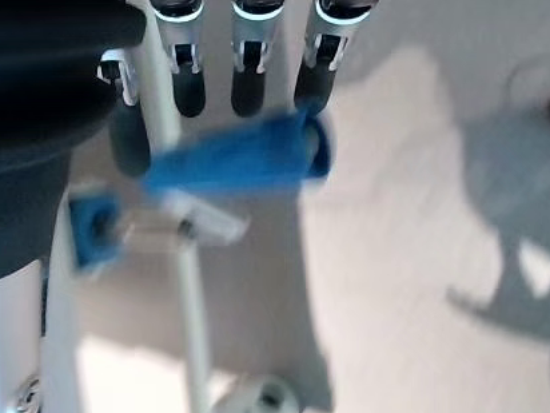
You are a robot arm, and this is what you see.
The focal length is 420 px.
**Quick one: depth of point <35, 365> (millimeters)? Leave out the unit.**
96

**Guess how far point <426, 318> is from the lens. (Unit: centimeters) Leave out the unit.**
62.7

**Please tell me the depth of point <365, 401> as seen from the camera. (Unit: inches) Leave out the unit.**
27.0

